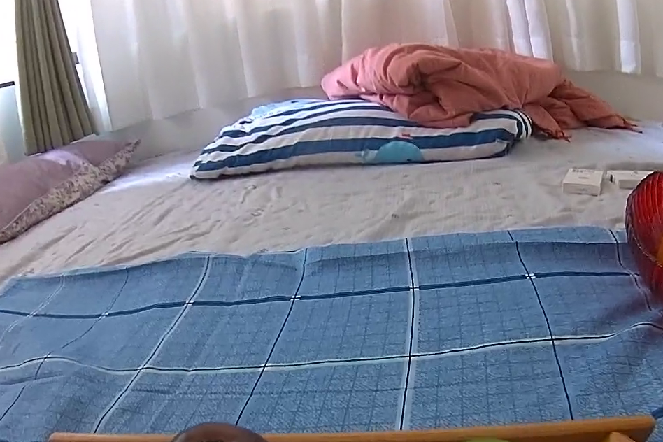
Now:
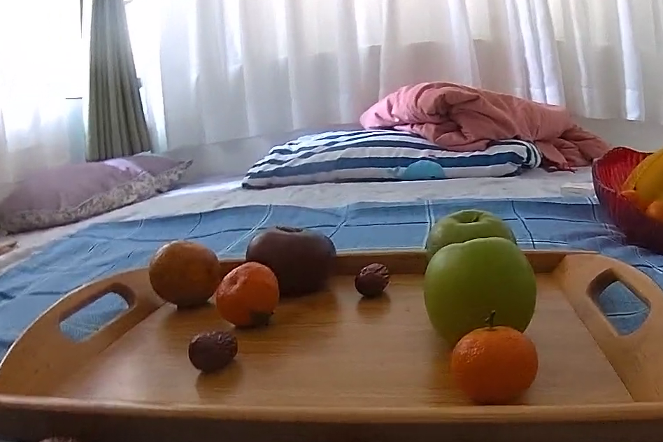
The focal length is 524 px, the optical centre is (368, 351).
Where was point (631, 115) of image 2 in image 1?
[625, 68]
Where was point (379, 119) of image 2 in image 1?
[342, 87]
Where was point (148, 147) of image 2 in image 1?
[90, 128]
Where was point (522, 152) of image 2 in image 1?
[512, 127]
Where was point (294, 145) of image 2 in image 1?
[247, 124]
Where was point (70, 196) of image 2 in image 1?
[4, 210]
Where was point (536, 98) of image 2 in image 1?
[520, 49]
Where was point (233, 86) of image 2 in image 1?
[179, 54]
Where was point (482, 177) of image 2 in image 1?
[467, 161]
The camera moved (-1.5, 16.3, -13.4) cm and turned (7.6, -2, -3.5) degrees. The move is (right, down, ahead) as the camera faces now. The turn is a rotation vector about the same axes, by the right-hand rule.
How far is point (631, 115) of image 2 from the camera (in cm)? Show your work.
Match in image 1: (625, 68)
Lens distortion: too large to triangulate
Depth ≈ 147.4 cm
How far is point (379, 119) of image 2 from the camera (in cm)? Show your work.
Match in image 1: (342, 87)
Lens distortion: too large to triangulate
Depth ≈ 131.0 cm
